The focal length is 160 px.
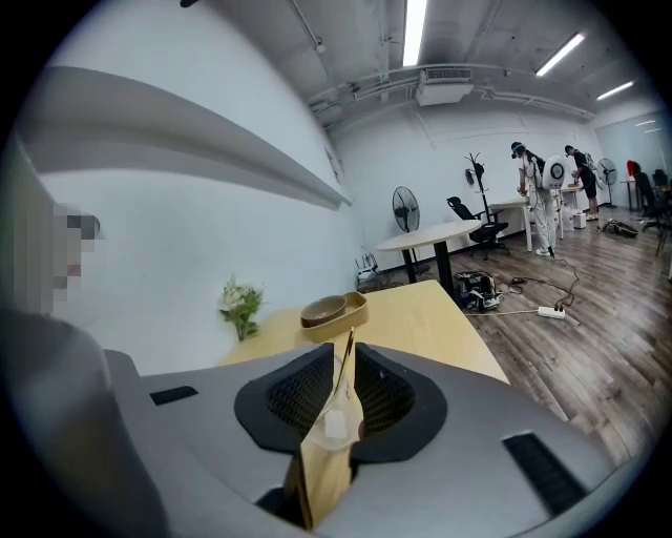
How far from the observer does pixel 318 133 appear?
1.825 meters

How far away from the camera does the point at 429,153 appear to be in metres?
2.383

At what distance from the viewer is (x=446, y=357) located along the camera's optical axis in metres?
0.182

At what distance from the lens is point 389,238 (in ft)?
9.748

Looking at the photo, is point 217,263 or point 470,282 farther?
point 470,282

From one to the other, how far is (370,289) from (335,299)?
167.6 centimetres

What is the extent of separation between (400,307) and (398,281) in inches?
93.25

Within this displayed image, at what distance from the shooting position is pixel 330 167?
186.3cm

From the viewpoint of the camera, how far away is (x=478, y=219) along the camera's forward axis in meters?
2.280

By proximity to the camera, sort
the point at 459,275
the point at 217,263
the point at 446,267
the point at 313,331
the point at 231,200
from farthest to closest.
the point at 459,275 → the point at 446,267 → the point at 231,200 → the point at 217,263 → the point at 313,331

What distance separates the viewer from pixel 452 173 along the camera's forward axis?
7.767ft

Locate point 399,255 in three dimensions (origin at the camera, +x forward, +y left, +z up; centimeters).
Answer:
(299.6, -120.6, 20.8)

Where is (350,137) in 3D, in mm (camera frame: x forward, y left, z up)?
(2655, -240, 2591)

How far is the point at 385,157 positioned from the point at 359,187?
79.1cm

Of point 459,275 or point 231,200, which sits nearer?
point 231,200

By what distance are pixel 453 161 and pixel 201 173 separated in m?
3.677

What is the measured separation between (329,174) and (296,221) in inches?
39.25

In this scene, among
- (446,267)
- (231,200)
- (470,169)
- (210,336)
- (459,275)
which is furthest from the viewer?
(470,169)

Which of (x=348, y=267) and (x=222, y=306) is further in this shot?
(x=348, y=267)

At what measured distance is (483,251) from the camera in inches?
95.11

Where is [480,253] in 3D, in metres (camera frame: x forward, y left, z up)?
(2.396, -2.683, 0.239)

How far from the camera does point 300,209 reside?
1.163m

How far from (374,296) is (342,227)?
6.459 ft
